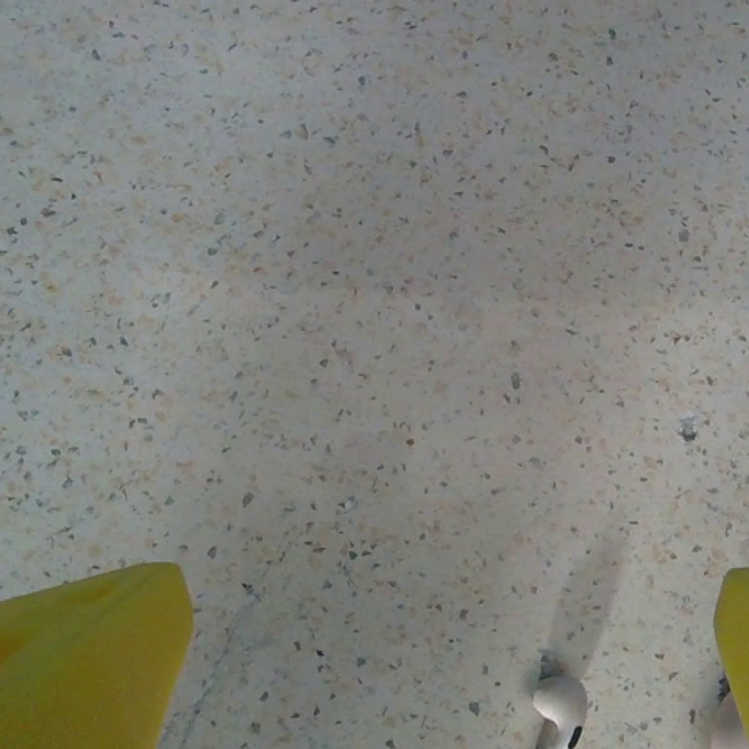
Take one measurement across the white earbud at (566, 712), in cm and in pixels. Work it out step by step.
Physical size ~ 1.4 cm
Edge pixels: (539, 712), (585, 712)
Size in pixels = 585 - 539 = 46 px
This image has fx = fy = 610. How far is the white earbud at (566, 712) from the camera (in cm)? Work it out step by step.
Depth = focal length * physical size / size in pixels = 610 * 1.4 / 46 = 18.6 cm
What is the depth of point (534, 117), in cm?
22.4
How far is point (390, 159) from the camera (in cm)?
21.4
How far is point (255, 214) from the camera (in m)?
0.205
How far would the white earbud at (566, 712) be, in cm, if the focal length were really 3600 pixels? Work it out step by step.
Depth = focal length * physical size / size in pixels = 3600 * 1.4 / 46 = 109.6 cm
